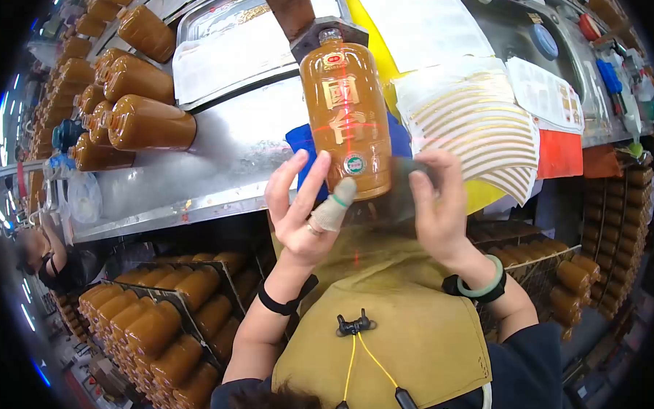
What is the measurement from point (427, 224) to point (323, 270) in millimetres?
230

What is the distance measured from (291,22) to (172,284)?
0.678 meters

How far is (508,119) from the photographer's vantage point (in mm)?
262

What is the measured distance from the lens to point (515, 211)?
0.987 m

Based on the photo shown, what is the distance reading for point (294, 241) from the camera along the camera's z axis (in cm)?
23.2

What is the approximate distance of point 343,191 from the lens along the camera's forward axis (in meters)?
0.216

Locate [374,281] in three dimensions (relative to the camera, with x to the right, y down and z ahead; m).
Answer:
(0.068, 0.111, 0.306)

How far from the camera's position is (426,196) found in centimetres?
22.1

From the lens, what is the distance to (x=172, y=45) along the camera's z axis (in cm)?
29.9

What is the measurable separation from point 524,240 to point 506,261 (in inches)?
10.35

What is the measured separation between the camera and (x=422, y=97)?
27.6cm

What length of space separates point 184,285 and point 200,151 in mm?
398

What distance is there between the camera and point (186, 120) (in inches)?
13.02

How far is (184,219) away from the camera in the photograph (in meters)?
0.380

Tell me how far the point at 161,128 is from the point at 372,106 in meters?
0.368

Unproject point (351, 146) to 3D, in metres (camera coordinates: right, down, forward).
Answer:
(0.023, -0.055, 0.205)

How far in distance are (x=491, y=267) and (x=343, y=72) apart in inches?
11.80

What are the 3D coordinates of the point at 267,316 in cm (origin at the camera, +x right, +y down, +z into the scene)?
(-9.6, 17.9, 31.6)
